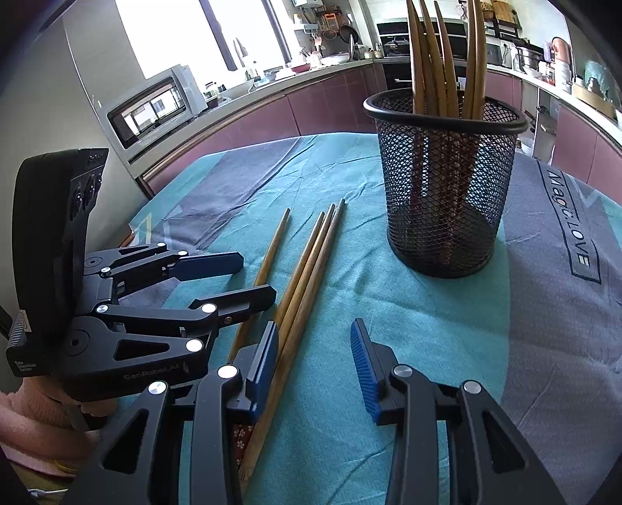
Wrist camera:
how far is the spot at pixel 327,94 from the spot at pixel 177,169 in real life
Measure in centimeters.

~101.2 centimeters

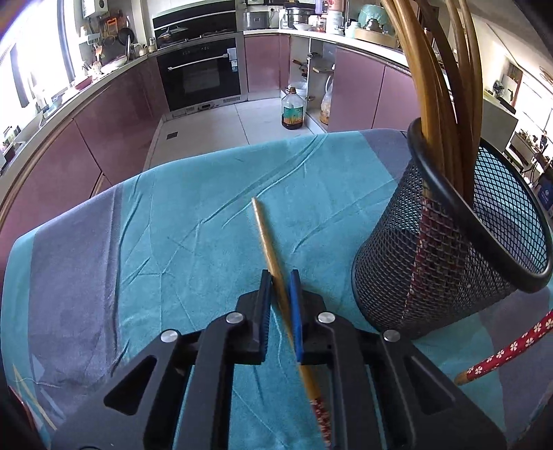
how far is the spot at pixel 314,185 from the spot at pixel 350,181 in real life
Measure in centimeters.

~3.7 centimeters

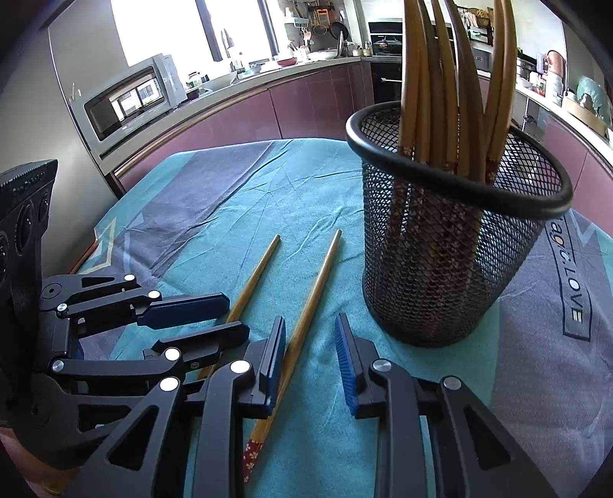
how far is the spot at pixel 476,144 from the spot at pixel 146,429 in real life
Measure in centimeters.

~16.2 centimeters

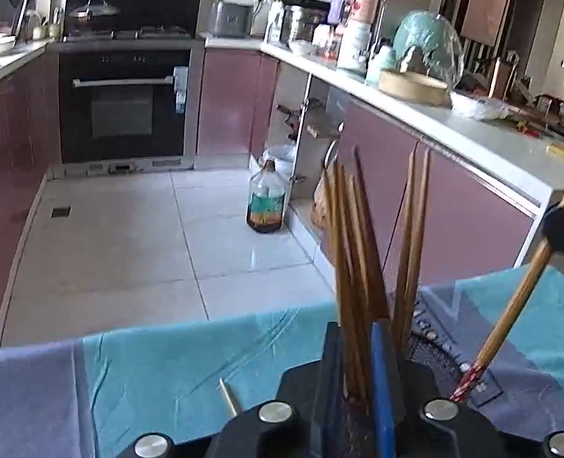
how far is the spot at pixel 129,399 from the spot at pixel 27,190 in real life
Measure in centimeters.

~179.5 centimeters

